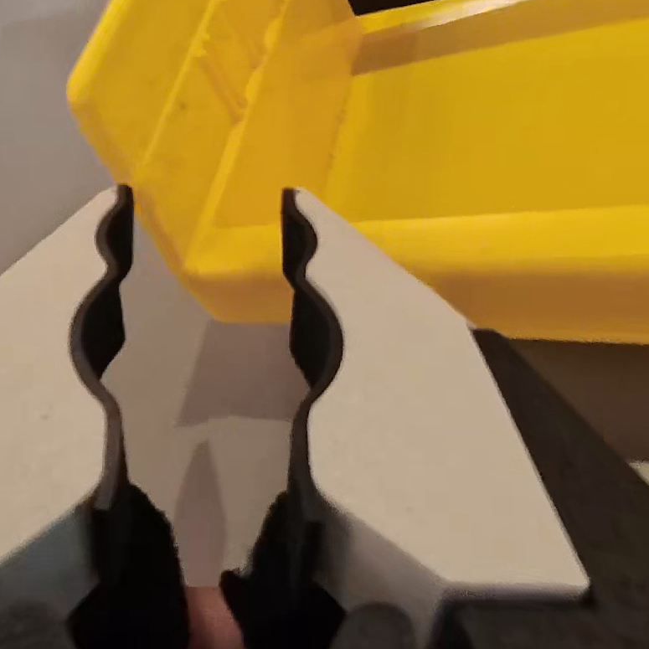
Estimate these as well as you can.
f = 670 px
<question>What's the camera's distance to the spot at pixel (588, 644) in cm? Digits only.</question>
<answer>6.6</answer>
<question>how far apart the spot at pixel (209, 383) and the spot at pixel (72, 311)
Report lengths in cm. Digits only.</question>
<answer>12.3</answer>
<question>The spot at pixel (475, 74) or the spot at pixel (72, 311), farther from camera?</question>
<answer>spot at pixel (475, 74)</answer>
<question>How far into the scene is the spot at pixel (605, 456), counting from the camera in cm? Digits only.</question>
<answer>8.3</answer>
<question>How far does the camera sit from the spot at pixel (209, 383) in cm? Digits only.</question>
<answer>21.4</answer>
